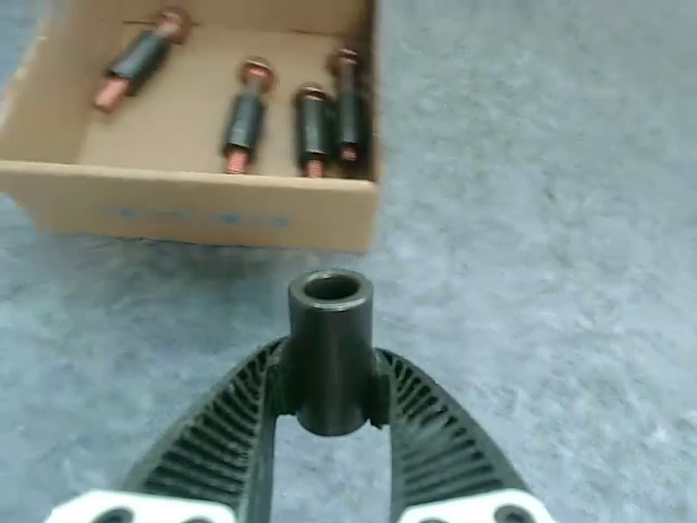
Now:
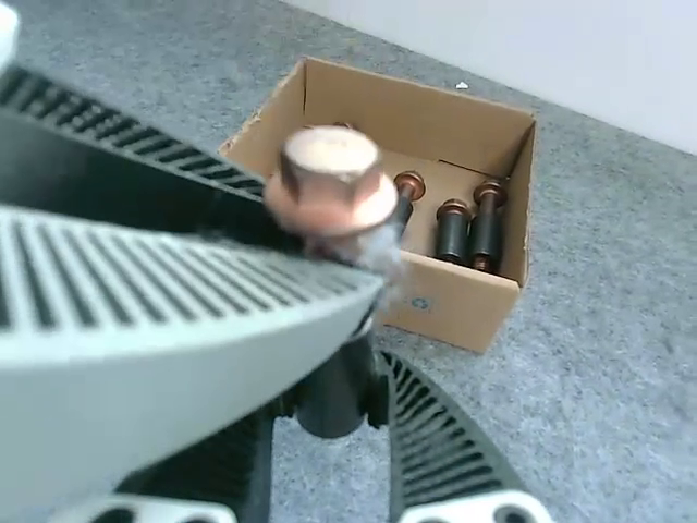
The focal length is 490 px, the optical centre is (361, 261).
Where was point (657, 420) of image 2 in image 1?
[541, 276]
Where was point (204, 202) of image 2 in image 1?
moved
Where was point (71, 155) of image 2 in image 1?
moved
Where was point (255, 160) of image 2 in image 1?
[59, 87]
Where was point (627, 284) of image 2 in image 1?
[513, 135]
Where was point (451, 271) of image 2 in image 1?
[302, 187]
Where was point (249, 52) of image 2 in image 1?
out of view
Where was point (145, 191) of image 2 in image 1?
moved
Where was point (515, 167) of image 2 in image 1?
[376, 20]
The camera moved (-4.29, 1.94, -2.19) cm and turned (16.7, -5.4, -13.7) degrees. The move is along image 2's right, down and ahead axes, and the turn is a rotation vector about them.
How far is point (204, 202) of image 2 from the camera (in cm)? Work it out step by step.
Match in image 1: it moved, so can't triangulate
Depth by eye ≈ 8.3 cm
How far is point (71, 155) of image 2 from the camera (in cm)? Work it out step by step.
Match in image 1: it moved, so can't triangulate
Depth by eye ≈ 7.2 cm
